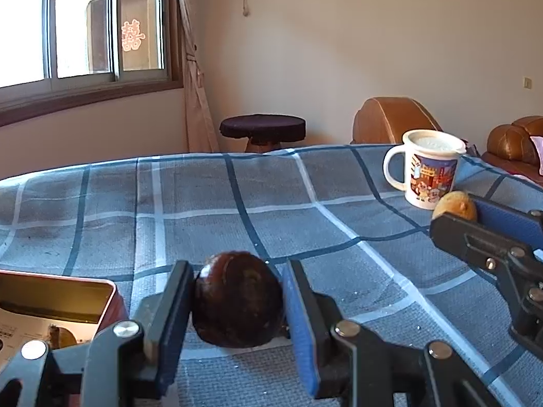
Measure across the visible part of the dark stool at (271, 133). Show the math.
Real span ≈ 58.1 cm
Edges: (220, 133), (306, 133)
Apparent span = 306 − 220 = 86 px
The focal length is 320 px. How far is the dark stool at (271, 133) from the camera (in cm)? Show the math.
Depth = focal length × real span / apparent span = 320 × 58.1 / 86 = 216.2 cm
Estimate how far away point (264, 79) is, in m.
2.441
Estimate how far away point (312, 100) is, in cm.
238.7
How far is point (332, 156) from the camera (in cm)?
46.8
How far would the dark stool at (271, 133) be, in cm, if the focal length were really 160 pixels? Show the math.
Depth = focal length × real span / apparent span = 160 × 58.1 / 86 = 108.1 cm
